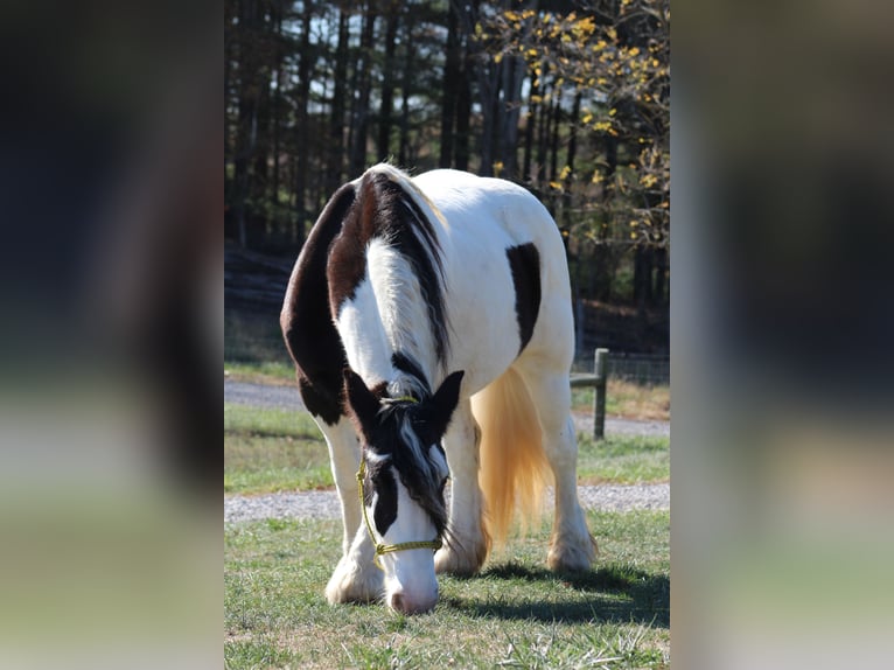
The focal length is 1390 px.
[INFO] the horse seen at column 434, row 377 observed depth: 15 ft
